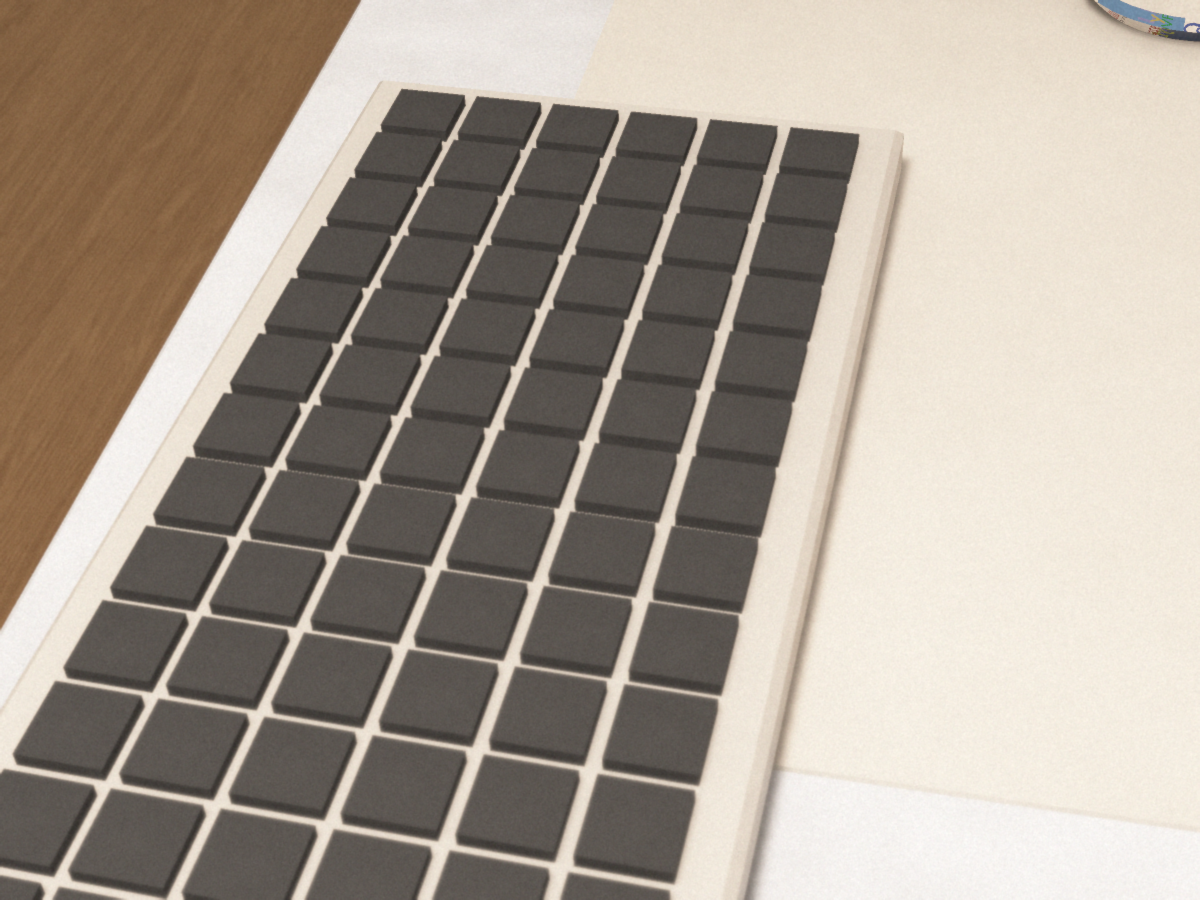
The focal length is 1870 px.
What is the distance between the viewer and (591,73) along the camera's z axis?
1.593 ft

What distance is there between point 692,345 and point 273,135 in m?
1.488

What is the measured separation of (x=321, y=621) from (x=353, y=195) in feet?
0.422

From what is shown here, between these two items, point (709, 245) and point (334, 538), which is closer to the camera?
point (334, 538)

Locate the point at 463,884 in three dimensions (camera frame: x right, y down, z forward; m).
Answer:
(-0.021, 0.066, 0.284)

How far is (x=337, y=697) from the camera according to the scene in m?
0.312

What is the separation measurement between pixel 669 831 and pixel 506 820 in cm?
2.6

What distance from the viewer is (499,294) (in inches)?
15.41

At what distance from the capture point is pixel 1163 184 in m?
0.440

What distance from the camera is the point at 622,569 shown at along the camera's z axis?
0.331m

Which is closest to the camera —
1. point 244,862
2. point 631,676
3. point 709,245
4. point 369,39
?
point 244,862

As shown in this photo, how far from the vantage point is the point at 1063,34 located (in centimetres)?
49.1

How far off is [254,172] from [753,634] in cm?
150.2

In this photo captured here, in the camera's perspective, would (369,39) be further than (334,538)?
Yes

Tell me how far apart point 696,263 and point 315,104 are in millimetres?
136

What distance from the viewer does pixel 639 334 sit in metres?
0.379

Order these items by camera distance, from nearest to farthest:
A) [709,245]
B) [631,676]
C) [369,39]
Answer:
[631,676] → [709,245] → [369,39]

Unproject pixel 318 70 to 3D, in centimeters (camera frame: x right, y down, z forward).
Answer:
(-28.4, -38.3, 188.4)

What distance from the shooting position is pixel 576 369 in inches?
14.75

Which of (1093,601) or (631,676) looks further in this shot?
(1093,601)

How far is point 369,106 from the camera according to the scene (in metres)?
0.452

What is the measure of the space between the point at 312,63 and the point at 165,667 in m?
1.644

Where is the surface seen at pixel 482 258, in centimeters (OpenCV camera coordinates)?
(-2.5, -4.1, 40.0)
